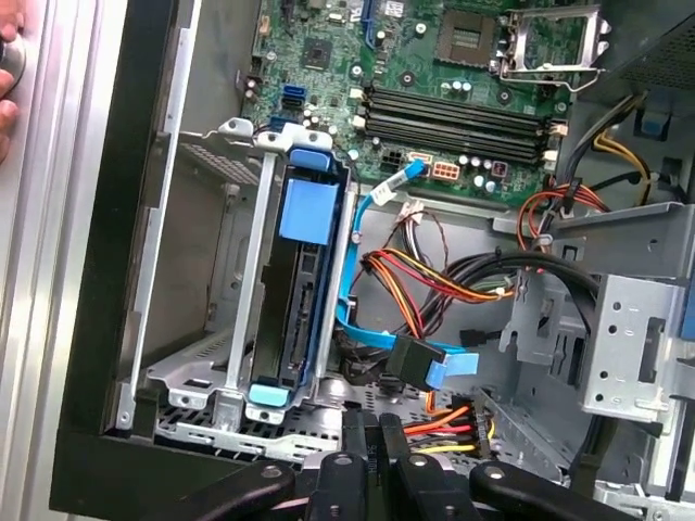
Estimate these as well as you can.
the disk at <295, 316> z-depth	195 millimeters.
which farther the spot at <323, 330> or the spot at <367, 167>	The spot at <367, 167>.
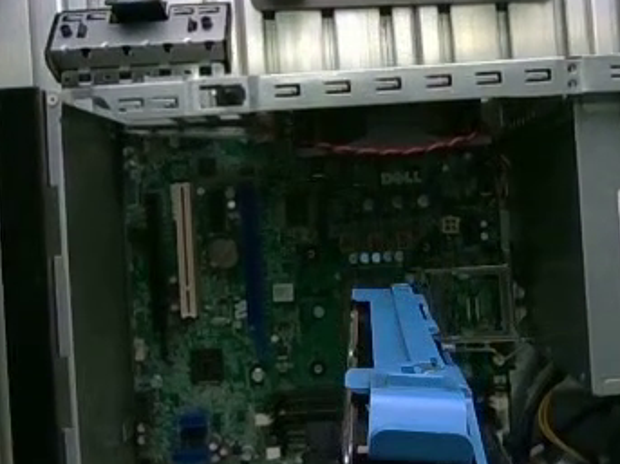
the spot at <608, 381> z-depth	322 millimeters.
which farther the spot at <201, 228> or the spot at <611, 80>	The spot at <201, 228>.
